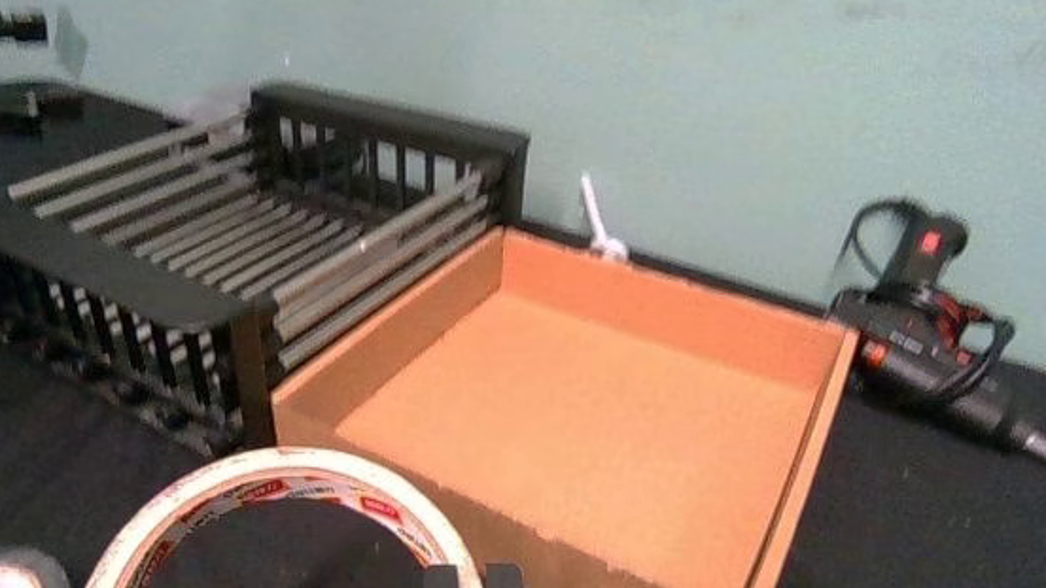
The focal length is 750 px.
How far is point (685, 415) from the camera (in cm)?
36.8
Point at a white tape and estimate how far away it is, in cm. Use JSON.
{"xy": [278, 473], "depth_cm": 19.2}
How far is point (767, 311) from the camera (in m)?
0.380
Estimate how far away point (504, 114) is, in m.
0.539
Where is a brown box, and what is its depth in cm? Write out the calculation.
Location: (615, 426)
Edge pixels: (385, 308), (797, 521)
Apparent size = sqrt((797 - 385)^2 + (521 - 308)^2) = 464 px
Actual size ≈ 20.2 cm
Depth = focal length * actual size / apparent size = 750 * 20.2 / 464 = 32.7 cm
